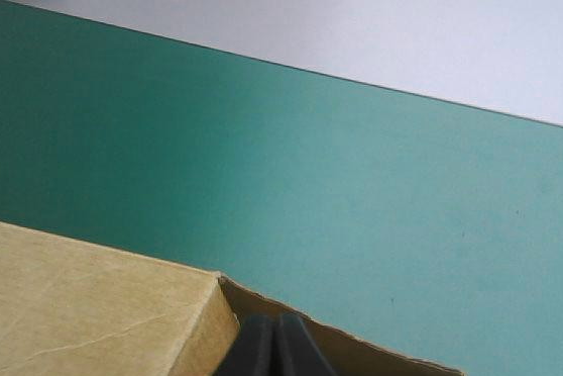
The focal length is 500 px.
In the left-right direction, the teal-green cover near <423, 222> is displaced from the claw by 13.5cm to the right.
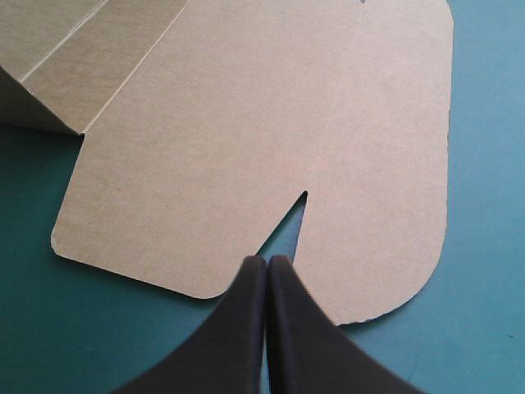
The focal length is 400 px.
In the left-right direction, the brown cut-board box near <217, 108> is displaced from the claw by 4.0cm to the left.
